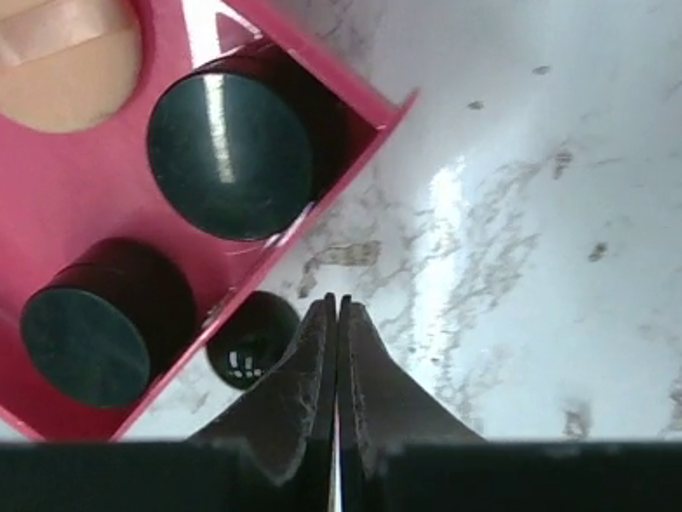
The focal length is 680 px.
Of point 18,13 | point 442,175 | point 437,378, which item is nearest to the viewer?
point 18,13

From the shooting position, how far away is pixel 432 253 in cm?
23.6

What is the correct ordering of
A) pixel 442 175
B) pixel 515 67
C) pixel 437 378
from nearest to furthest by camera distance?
pixel 515 67 → pixel 442 175 → pixel 437 378

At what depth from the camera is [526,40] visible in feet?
0.664

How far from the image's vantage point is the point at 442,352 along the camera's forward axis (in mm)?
246

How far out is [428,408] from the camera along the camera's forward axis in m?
0.090

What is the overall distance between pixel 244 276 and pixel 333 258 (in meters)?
0.045

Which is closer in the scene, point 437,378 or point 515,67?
point 515,67

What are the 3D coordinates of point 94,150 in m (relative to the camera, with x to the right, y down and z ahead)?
(-0.078, -0.034, 0.216)

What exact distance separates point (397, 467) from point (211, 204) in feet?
0.480

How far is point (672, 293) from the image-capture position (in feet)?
0.676

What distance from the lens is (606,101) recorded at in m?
0.198

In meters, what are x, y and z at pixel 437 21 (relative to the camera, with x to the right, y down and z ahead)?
(0.031, -0.074, 0.212)

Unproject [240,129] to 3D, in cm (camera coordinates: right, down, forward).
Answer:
(-2.4, -3.0, 16.3)

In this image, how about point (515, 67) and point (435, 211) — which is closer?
point (515, 67)

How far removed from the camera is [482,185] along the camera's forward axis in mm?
221

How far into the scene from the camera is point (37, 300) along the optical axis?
0.207m

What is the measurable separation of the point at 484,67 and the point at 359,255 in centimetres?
8.0

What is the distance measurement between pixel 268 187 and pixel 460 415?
0.127 metres

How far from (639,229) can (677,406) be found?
0.194ft

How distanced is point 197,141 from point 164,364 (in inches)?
3.01

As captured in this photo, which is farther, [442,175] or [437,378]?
[437,378]

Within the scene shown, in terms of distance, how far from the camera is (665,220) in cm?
20.1
